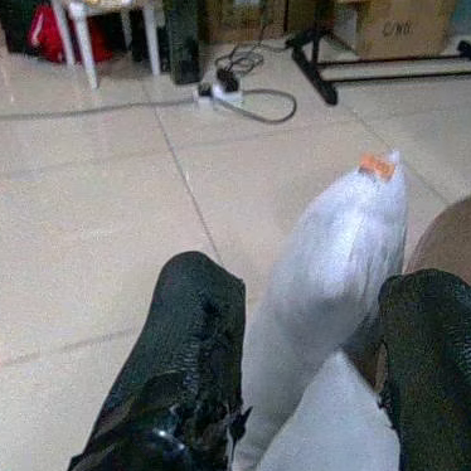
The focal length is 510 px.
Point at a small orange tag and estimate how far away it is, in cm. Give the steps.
Location: (372, 165)
Opposite edges: (362, 161), (394, 173)
Size in the image = √((394 − 362)² + (173 − 161)²) = 34 px
Real size ≈ 4.0 cm
Distance = focal length × real size / size in the image = 510 × 4.0 / 34 = 60.0 cm
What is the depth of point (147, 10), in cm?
145.4
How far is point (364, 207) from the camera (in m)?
0.534
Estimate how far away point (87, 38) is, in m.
1.437
